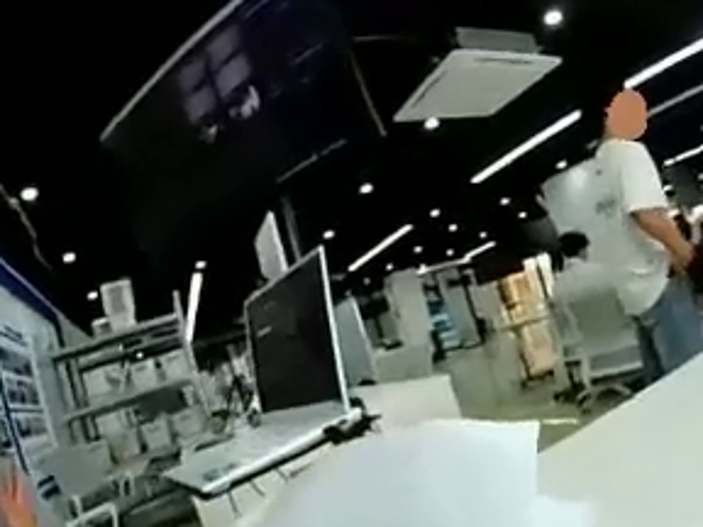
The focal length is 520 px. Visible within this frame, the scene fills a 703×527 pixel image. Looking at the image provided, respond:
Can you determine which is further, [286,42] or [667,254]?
[667,254]

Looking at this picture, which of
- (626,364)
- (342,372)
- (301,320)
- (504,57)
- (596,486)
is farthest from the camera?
(504,57)

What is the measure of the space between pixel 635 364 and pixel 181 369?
3839 millimetres

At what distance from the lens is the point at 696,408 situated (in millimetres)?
568

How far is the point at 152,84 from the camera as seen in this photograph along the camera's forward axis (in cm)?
90.5

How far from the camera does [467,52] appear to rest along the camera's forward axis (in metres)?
2.929

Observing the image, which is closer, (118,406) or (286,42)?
(286,42)

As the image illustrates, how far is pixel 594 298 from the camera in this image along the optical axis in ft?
9.154

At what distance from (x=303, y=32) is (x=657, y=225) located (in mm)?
1465

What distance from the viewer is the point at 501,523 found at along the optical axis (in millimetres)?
215

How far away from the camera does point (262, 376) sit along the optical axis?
96.0 cm

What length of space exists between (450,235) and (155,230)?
15.581ft

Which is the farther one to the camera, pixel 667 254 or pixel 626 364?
pixel 626 364

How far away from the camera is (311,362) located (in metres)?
0.783

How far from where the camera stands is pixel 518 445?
0.261m

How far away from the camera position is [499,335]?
5.053 m

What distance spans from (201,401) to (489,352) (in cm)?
290.1

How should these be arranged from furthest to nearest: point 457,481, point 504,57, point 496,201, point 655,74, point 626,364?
1. point 496,201
2. point 655,74
3. point 504,57
4. point 626,364
5. point 457,481

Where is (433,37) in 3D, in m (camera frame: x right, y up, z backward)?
(0.455, 1.516, -3.192)

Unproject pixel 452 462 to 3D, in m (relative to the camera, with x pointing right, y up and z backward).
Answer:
(0.054, -0.113, -0.272)

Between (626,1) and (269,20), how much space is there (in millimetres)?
3337

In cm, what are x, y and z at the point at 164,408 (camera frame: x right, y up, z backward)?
(-183.3, -126.9, -452.2)

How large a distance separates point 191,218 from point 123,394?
4028 mm
